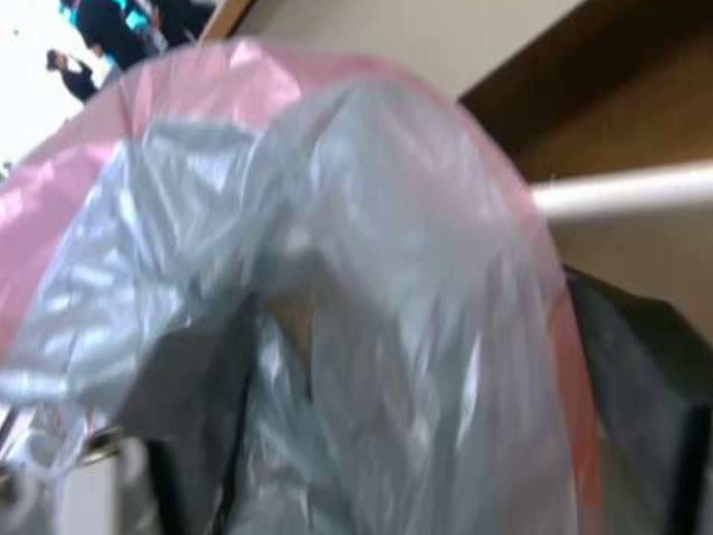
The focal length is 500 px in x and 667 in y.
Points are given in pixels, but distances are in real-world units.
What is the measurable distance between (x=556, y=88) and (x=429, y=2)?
379 millimetres

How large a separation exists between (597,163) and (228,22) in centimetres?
40.9

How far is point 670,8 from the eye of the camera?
56.6 cm

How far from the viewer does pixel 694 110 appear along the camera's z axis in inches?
19.14

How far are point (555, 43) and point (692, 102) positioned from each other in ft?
0.735

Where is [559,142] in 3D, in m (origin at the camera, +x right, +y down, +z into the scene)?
(0.253, -0.116, 0.613)

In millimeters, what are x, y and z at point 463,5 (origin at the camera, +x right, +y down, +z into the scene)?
(76, -138, 349)

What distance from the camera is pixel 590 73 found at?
62.4cm

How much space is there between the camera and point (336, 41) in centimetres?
39.3

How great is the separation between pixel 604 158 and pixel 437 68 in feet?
0.884

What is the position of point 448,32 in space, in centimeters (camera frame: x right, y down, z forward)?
(6.9, -13.0, 36.6)

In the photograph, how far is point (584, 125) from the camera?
1.957 feet

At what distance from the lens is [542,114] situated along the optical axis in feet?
2.174

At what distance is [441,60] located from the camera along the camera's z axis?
38.2 centimetres

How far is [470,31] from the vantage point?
1.184ft

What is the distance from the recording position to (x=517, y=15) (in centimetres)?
34.5

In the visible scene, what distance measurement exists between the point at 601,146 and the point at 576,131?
0.047m
